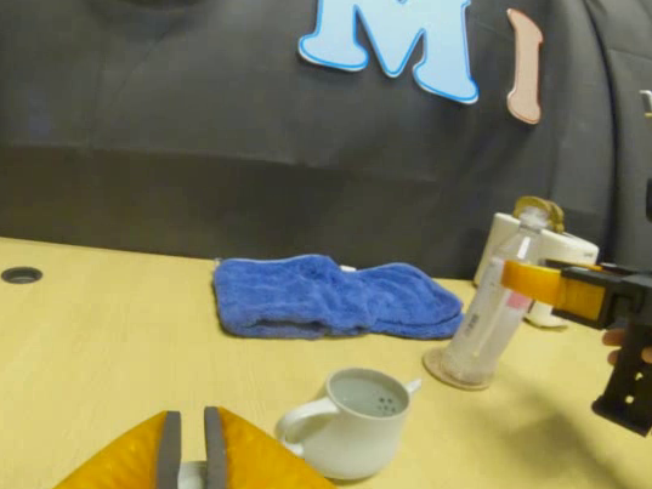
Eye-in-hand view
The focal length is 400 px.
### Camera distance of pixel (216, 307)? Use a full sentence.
Along the camera's viewing axis, pixel (216, 307) is 473 mm out.

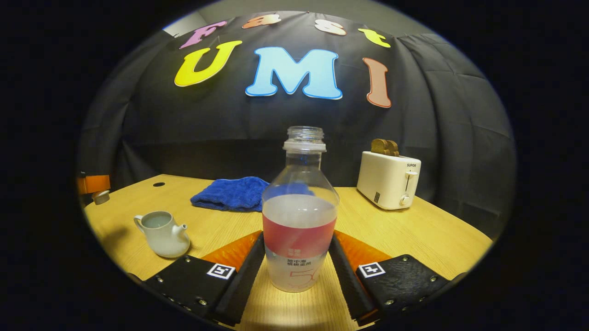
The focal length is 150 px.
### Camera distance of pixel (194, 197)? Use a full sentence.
Along the camera's viewing axis, pixel (194, 197) is 318 mm out.

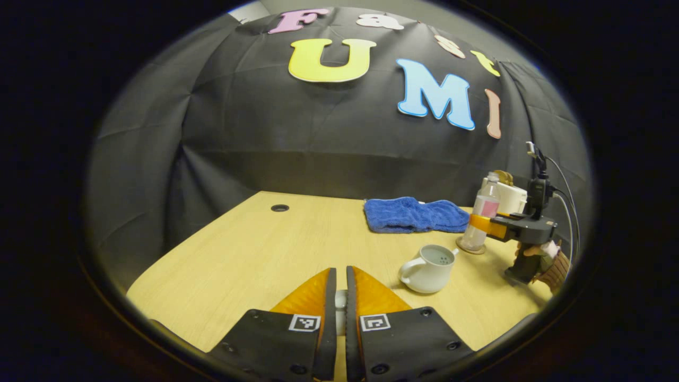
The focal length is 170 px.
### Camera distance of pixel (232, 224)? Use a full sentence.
Along the camera's viewing axis, pixel (232, 224) is 369 mm out.

